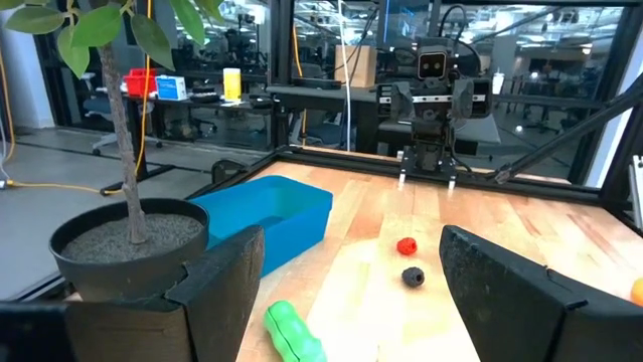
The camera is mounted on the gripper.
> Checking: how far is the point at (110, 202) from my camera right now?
241.3 cm
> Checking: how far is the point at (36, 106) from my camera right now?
378.7 cm
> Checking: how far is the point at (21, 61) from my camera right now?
360.7 cm
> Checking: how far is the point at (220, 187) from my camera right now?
60.2 cm
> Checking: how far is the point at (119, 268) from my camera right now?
23.4 cm
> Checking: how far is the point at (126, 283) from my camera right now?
24.1 cm
